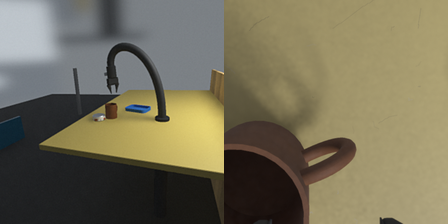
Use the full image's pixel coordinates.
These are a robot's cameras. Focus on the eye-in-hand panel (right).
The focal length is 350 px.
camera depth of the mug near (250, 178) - 27.6 cm.
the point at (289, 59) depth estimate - 27.3 cm.
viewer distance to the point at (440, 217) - 29.7 cm.
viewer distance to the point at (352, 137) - 28.4 cm.
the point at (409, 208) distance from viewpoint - 29.4 cm.
